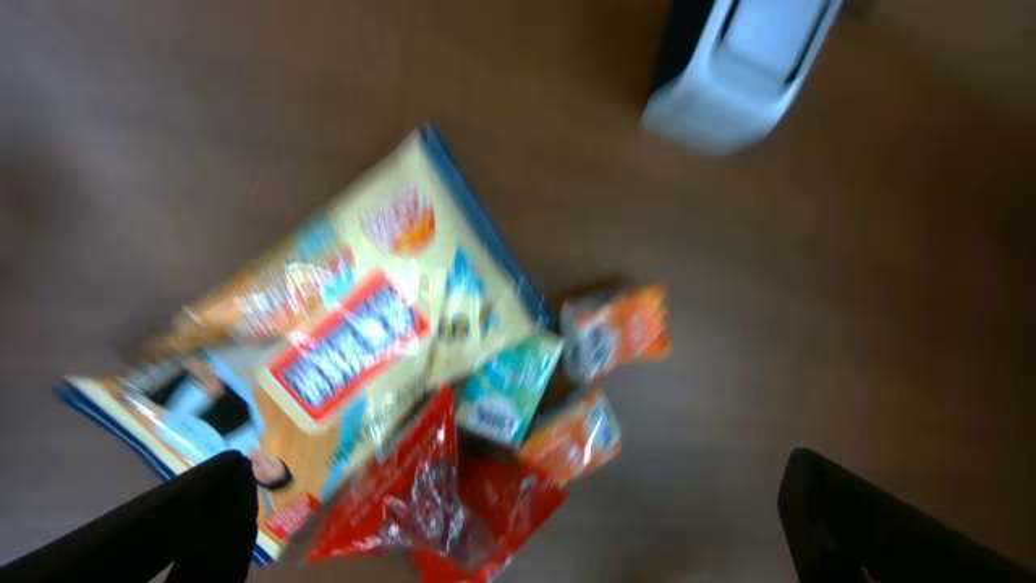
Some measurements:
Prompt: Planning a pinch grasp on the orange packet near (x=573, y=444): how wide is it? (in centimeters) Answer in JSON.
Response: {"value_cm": 6.4}

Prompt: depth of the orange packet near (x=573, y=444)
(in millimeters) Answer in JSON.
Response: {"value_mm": 360}

